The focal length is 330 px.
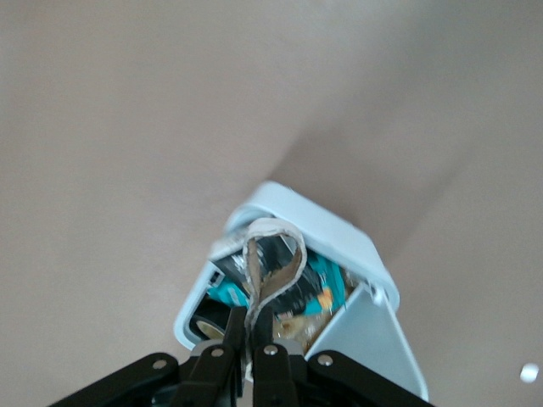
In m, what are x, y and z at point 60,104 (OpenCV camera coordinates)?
(-0.237, -0.112, 0.362)

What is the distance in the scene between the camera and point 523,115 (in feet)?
1.023

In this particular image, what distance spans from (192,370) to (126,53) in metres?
0.335

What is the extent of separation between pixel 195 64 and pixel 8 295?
1.340 ft

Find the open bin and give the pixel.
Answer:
(322,220)

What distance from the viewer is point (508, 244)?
1.143 feet

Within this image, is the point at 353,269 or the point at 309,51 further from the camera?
the point at 309,51

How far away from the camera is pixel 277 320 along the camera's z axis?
269 mm

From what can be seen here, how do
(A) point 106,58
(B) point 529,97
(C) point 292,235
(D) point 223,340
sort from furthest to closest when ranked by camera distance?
(A) point 106,58
(B) point 529,97
(C) point 292,235
(D) point 223,340

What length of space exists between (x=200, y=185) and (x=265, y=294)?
233 mm

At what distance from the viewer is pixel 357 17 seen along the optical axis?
30.5cm

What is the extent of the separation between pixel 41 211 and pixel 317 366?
0.427 meters

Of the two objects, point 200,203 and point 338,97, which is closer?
point 338,97

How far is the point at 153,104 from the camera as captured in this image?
1.148ft

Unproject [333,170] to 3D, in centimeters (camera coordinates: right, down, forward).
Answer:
(6.4, -3.7, 34.8)

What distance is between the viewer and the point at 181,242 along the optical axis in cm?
39.4

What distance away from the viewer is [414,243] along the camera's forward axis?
360mm

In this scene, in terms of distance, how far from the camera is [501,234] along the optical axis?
34.6 cm
